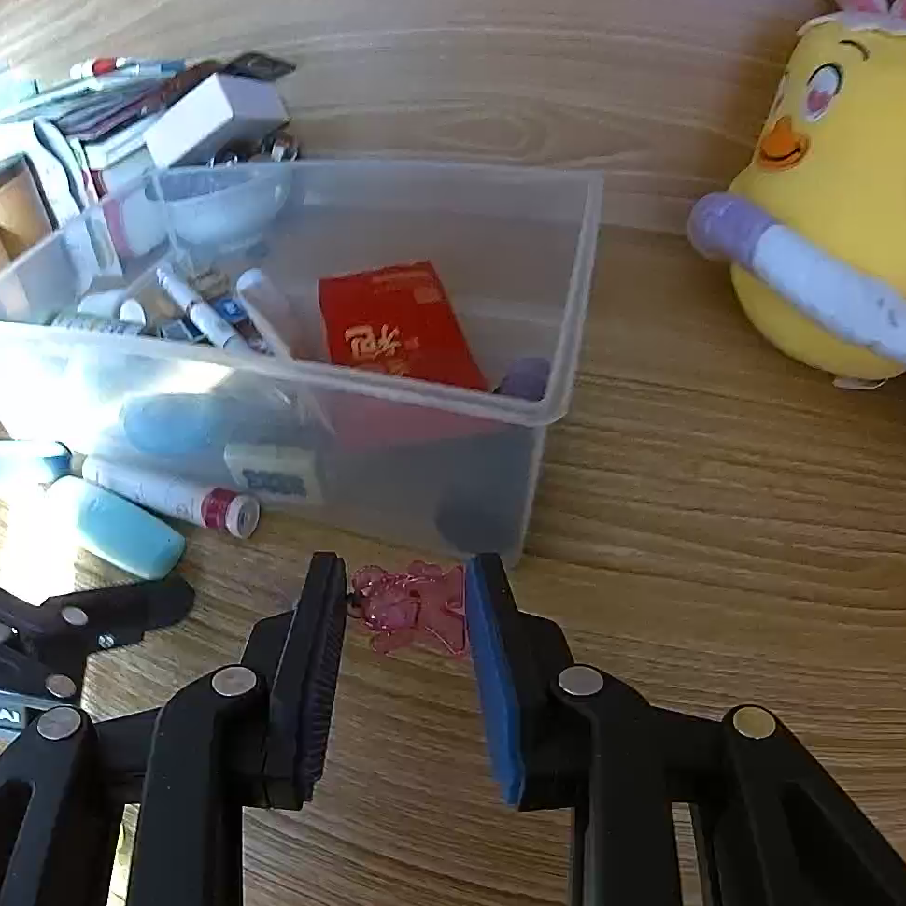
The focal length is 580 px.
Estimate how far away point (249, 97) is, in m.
0.32
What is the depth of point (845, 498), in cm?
17.6
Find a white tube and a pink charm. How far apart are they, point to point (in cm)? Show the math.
White tube: at (220, 508), depth ≈ 19.2 cm
Pink charm: at (417, 604), depth ≈ 12.3 cm
Offset in the image plane ≈ 6.7 cm
Depth offset = 19.2 - 12.3 = 6.9 cm
Straight-line distance = √(offset in the image plane² + depth offset²) = √(6.7² + 6.9²) = 9.6 cm
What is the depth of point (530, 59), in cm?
29.0
